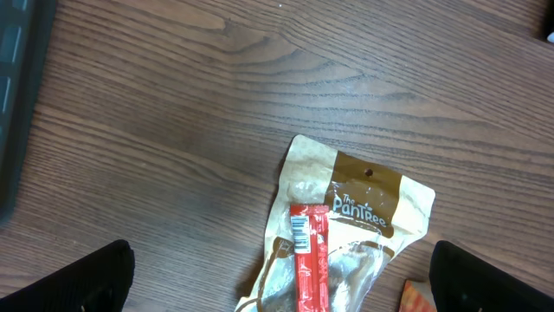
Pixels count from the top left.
Prompt: i need the depth for the point at <356, 135>
Response: About 266 millimetres from the camera.

Prompt: How far is the point at <41, 188> located from the point at <356, 135>?
Response: They're about 298 millimetres apart.

Prompt: What's the depth to the point at <41, 188>?
Response: Roughly 258 millimetres.

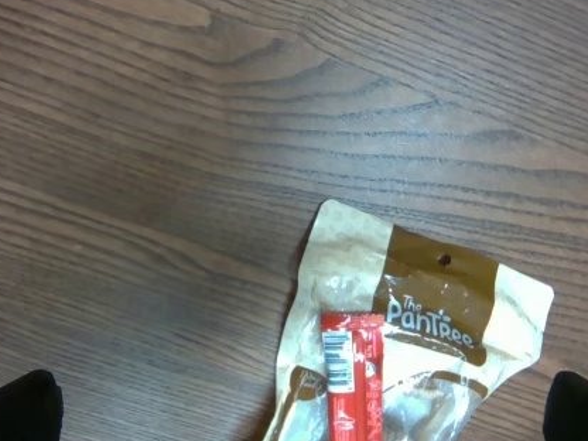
Prompt: i need the depth for the point at <252, 133>
Response: About 258 millimetres from the camera.

Prompt: How far is the point at <252, 133> located from the point at <164, 410>?
Response: They're about 174 millimetres apart.

Prompt: What's the depth to the point at <467, 109>?
Response: Roughly 262 millimetres.

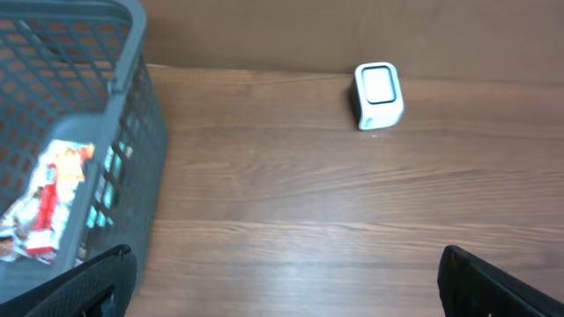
Prompt: i need the depth for the point at <304, 103>
Response: About 666 millimetres from the camera.

Prompt: How far is the point at <54, 134> located from the point at <40, 79>?
Response: They're about 110 millimetres apart.

Prompt: What's the depth to the point at <34, 152>?
Response: Roughly 515 millimetres.

